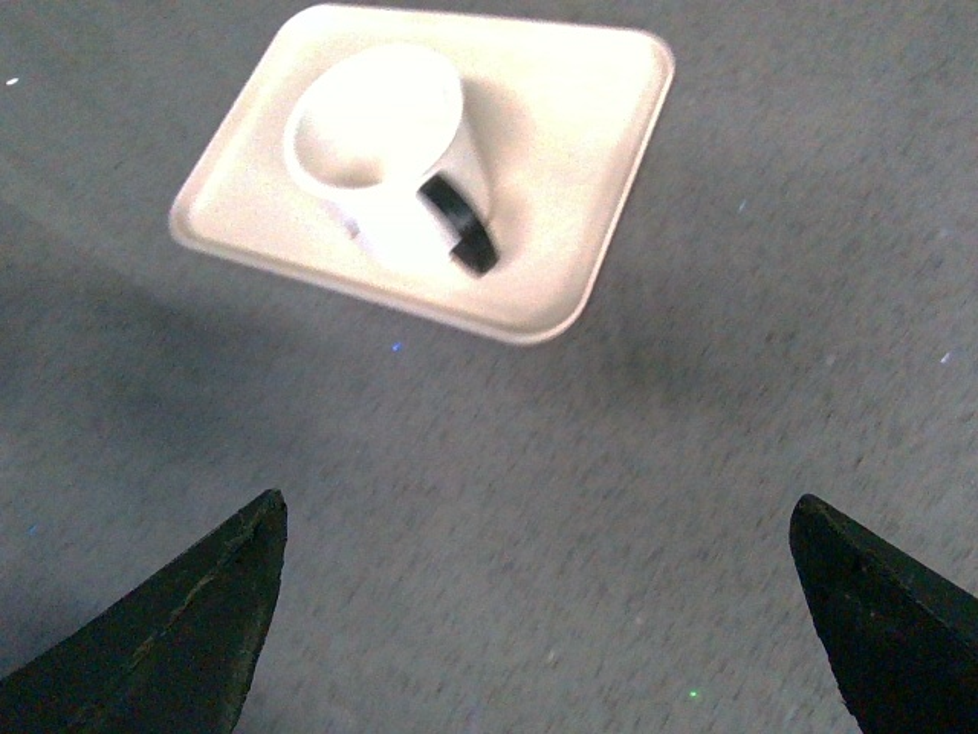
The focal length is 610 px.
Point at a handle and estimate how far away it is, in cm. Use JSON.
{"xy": [474, 248], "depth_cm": 31.3}
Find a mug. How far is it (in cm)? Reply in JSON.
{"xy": [378, 133], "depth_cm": 36.7}
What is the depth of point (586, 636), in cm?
27.9
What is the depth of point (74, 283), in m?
0.432
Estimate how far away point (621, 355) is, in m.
0.323
